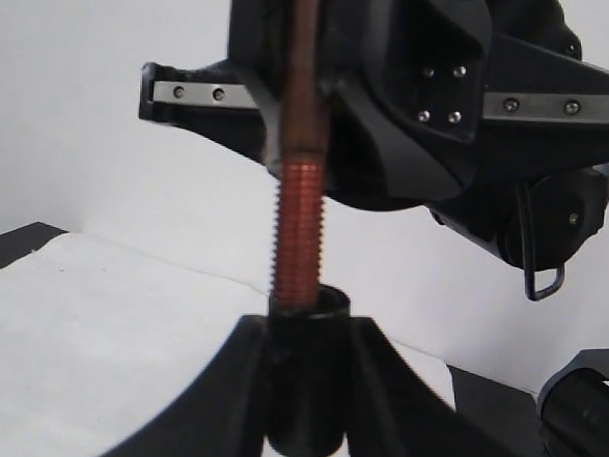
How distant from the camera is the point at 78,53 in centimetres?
67.8

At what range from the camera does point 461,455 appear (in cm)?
6.8

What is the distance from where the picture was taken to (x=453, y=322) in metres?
0.73

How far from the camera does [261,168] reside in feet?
2.27

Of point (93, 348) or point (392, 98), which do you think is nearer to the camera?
point (392, 98)

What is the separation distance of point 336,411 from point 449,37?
94mm

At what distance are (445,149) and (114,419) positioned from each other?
0.43 m

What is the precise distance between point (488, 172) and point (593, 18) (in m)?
0.49

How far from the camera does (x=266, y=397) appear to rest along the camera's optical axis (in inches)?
4.21

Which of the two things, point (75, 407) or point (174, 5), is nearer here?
point (75, 407)

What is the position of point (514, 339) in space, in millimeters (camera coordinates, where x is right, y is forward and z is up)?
(287, 718, -152)

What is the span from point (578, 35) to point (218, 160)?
1.467ft

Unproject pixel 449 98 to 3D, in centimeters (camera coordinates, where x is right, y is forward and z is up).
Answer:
(3.8, 13.5, 3.4)

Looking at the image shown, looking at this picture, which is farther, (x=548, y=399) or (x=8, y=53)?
(x=8, y=53)

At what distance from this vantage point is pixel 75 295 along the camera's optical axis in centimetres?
62.7

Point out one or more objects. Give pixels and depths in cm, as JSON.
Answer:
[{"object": "copper bolt", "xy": [300, 181], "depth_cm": 9.4}, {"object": "short black sleeve", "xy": [305, 381], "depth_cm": 10.2}]

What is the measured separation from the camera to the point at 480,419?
641 millimetres

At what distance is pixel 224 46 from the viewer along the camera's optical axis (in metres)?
0.63
